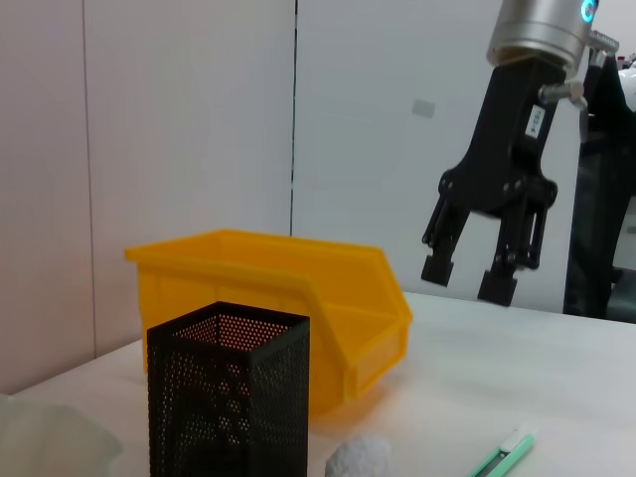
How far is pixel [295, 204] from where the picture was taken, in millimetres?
924mm
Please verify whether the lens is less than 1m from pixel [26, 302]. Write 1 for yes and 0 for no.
1
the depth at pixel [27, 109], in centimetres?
50.4cm
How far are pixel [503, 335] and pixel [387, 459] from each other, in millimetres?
369mm
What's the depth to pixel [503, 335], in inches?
27.1in
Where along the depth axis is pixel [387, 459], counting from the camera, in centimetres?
36.3cm
